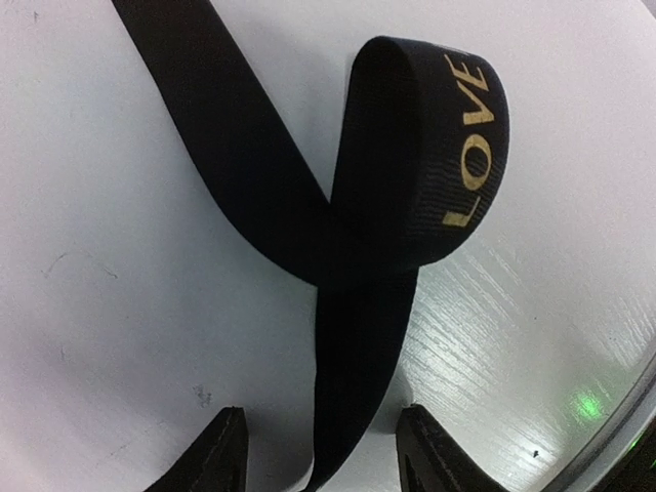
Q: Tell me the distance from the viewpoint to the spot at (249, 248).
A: I'd say 91mm.
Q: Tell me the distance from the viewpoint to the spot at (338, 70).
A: I'd say 86mm.
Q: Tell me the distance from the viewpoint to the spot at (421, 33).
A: I'd say 84mm.
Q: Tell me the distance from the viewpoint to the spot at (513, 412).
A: I'd say 96mm.
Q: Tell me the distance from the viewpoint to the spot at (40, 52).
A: I'd say 84mm.
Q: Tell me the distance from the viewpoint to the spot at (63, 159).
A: I'd say 88mm.
